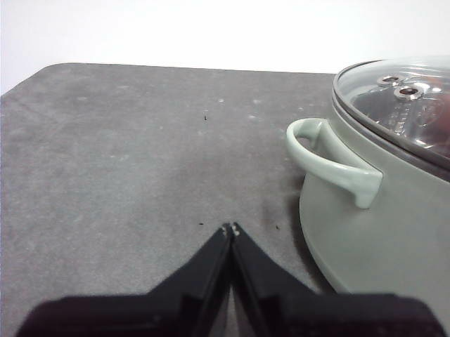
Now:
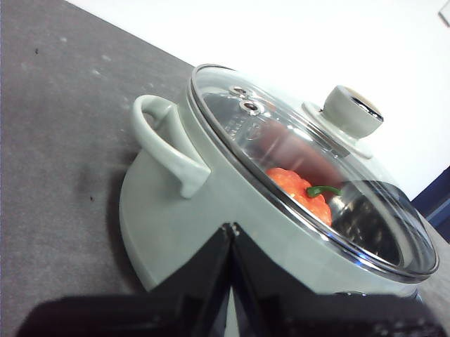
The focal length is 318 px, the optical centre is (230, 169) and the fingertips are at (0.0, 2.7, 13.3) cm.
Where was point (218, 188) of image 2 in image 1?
[398, 190]
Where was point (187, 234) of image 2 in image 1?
[378, 245]
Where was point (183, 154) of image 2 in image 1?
[347, 165]
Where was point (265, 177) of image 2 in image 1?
out of view
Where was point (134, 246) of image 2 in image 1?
[327, 266]
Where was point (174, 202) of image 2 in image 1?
[354, 215]
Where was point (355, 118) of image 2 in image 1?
out of view
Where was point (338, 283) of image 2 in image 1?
out of view
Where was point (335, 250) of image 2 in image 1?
out of view
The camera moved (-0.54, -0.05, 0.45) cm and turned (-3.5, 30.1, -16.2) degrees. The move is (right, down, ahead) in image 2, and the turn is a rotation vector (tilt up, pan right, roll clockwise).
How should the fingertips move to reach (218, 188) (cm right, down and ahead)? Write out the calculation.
Match in image 1: (398, 190)
Lens distortion: small
Corrected for the turn = (398, 190) rotated by (3.5, -30.1, 16.2) degrees = (211, 188)
Shift in x = 211 - 218 = -7 px, too small to triangulate
Depth by eye ~ 18.1 cm
Right of the camera = (x - centre x) * depth / focal length = (218 - 230) * 18.1 / 318 = -0.7 cm
Down from the camera = (y - centre y) * depth / focal length = (188 - 169) * 18.1 / 318 = 1.1 cm
From the fingertips = (right, down, depth) - fingertips = (-0.7, 1.1, 18.1) - (0.0, 2.7, 13.3) = (-0.7, -1.6, 4.8) cm
Between the fingers? no
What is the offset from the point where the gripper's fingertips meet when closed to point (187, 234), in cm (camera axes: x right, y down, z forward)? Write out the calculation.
Match in image 1: (378, 245)
Lens distortion: small
Corrected for the turn = (378, 245) rotated by (3.5, -30.1, 16.2) degrees = (181, 232)
Shift in x = 181 - 187 = -6 px, too small to triangulate
Depth by eye ~ 19.7 cm
Right of the camera = (x - centre x) * depth / focal length = (187 - 230) * 19.7 / 318 = -2.7 cm
Down from the camera = (y - centre y) * depth / focal length = (234 - 169) * 19.7 / 318 = 4.0 cm
From the fingertips = (right, down, depth) - fingertips = (-2.7, 4.0, 19.7) - (0.0, 2.7, 13.3) = (-2.7, 1.3, 6.4) cm
Between the fingers? no
